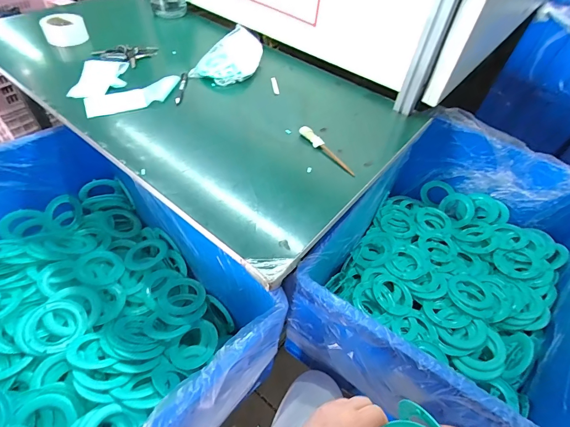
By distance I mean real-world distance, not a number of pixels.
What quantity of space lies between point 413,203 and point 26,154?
1091 millimetres

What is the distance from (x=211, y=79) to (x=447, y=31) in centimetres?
55.1

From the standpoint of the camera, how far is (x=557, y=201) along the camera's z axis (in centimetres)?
90.6

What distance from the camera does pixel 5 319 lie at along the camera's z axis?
67.1 cm

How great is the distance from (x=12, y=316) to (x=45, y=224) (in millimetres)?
257

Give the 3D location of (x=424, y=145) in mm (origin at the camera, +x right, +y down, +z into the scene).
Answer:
(423, -207, 1001)

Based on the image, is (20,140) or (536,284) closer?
(20,140)

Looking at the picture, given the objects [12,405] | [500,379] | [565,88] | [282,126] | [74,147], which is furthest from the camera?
[565,88]

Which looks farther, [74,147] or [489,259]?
[489,259]

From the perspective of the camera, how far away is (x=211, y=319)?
82.3 centimetres

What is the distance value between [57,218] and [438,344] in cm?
101.7

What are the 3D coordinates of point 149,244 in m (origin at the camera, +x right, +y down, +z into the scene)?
(-0.364, 0.084, 0.886)

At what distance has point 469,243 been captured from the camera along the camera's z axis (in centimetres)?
97.8

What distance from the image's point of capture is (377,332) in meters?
0.514

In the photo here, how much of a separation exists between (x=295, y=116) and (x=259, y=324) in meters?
0.694

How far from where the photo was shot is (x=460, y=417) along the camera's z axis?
20.42 inches

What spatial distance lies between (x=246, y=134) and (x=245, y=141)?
0.030 meters

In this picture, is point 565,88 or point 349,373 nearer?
point 349,373

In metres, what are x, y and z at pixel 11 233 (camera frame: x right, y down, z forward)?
(-0.671, 0.050, 0.812)

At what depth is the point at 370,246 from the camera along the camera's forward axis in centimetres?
94.0

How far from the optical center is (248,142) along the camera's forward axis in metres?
1.176

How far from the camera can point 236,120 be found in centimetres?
115.4

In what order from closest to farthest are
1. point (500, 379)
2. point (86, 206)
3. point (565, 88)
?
point (500, 379) < point (86, 206) < point (565, 88)
